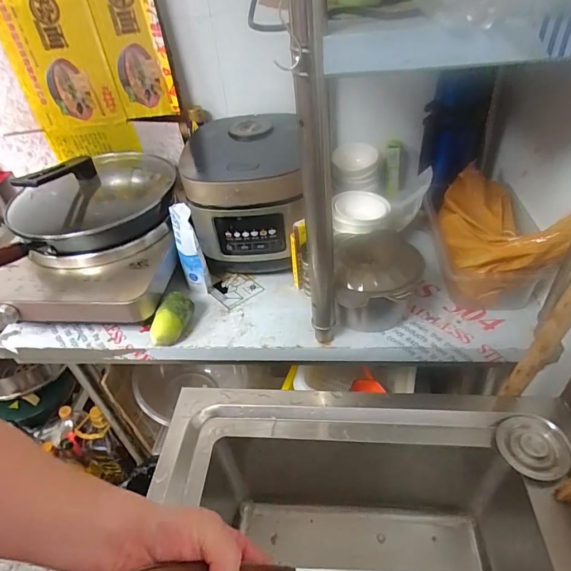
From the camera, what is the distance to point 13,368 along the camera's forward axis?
4.157ft

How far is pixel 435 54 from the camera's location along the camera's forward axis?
402mm

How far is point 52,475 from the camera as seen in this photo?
33.6 cm

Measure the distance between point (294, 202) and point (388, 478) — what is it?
1.570 feet

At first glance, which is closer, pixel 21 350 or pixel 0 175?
pixel 21 350

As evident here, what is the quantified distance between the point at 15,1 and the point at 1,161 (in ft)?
1.279

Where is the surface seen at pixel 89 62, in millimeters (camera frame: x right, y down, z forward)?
(-405, -460, 846)

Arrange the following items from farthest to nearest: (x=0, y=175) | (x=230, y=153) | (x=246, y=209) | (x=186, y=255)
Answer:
(x=0, y=175)
(x=230, y=153)
(x=186, y=255)
(x=246, y=209)

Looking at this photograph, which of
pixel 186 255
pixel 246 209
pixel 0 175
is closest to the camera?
pixel 246 209

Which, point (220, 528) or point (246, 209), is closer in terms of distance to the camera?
point (220, 528)

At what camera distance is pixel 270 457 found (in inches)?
24.86

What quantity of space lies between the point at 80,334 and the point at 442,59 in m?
0.725

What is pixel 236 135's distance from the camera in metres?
0.805

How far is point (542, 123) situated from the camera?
70.5 centimetres

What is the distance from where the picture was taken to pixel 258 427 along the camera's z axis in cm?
59.4

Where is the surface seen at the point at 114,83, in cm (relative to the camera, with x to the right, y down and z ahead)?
(-36.3, -42.7, 86.7)

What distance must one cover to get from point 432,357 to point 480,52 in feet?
1.456

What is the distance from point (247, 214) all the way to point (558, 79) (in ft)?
1.788

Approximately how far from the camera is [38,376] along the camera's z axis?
4.198ft

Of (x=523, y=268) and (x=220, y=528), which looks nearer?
(x=220, y=528)

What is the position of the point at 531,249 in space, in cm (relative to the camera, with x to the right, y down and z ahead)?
(35.6, -5.2, 58.8)

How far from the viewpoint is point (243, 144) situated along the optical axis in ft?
2.695

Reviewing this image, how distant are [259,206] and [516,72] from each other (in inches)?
20.08
